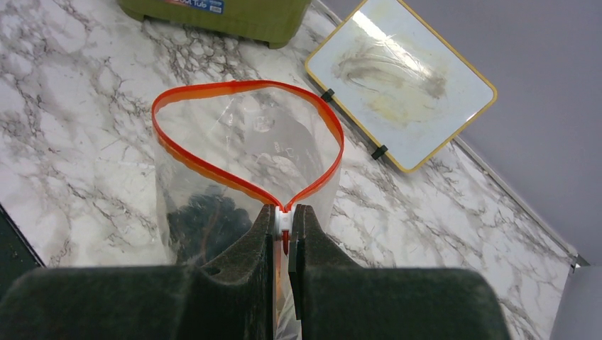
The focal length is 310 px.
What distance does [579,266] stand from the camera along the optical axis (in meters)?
0.66

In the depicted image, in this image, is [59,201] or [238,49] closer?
[59,201]

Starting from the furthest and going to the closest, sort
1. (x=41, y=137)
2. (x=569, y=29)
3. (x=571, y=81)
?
1. (x=571, y=81)
2. (x=569, y=29)
3. (x=41, y=137)

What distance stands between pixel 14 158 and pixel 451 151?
755mm

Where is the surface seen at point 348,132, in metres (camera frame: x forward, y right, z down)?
(0.599, 0.089, -0.077)

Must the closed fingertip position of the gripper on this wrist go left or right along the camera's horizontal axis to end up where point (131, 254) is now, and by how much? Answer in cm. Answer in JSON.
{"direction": "left", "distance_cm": 20.9}

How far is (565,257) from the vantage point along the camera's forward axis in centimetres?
64.4

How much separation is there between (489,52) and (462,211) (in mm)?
313

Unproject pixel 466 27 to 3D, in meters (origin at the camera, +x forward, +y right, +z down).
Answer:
(0.590, 0.317, -0.280)

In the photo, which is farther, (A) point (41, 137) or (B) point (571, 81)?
(B) point (571, 81)

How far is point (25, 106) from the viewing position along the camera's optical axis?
0.42 m

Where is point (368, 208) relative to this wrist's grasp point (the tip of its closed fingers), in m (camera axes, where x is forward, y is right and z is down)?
(0.385, 0.119, 0.045)

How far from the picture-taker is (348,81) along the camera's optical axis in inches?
23.02

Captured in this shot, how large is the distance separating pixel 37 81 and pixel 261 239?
532 mm

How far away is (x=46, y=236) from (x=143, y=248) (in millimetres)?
108

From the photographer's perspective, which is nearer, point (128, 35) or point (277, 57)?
point (128, 35)

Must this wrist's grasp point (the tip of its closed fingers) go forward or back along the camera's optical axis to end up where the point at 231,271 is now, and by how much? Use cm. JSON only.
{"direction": "back", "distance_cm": 7.7}

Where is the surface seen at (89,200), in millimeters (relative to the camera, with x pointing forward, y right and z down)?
(396, -278, 37)

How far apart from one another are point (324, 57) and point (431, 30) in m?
0.20

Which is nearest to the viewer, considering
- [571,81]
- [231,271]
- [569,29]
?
[231,271]

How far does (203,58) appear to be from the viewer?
564 millimetres

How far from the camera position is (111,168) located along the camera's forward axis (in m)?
0.42

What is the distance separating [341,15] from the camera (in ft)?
2.51

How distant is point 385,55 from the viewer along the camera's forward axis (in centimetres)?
56.7

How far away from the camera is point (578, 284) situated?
2.061ft

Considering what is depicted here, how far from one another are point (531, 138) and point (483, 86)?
0.640 feet

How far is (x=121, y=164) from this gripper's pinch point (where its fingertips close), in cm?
37.6
